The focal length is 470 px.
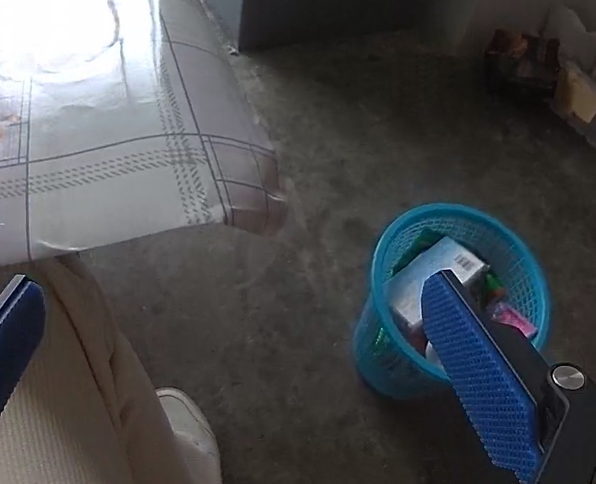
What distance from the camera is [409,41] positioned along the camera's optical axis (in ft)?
4.005

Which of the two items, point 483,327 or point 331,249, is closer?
point 483,327

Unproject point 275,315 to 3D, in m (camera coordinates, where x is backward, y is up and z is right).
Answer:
(-0.716, -0.113, -0.033)

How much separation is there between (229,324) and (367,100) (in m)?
0.616

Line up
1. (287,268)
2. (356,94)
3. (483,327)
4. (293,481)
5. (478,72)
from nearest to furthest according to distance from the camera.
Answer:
1. (483,327)
2. (293,481)
3. (287,268)
4. (356,94)
5. (478,72)

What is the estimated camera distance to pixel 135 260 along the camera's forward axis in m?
0.717

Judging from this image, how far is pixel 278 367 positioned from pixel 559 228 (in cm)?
67.7

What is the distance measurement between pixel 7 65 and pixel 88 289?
16.5 centimetres

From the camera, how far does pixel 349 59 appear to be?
3.661 feet

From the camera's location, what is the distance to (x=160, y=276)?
2.332ft

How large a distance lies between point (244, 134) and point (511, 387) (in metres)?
0.232

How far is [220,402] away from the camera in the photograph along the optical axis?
2.058 feet

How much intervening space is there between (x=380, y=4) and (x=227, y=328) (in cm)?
92.4

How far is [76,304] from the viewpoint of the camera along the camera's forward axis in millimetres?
262

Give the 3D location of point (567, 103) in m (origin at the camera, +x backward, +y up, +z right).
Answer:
(-1.053, 0.323, 0.724)

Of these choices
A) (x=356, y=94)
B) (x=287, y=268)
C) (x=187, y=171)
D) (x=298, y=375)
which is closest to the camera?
(x=187, y=171)

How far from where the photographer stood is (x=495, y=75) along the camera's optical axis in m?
1.096

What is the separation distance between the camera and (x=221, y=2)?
3.454ft

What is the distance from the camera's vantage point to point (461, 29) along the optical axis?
1186 millimetres

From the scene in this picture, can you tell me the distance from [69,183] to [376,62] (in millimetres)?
1051

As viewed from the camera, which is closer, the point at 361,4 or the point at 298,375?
the point at 298,375

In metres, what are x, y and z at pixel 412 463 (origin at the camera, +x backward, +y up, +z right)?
(-0.625, -0.330, 0.174)

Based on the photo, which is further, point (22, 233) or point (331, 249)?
point (331, 249)
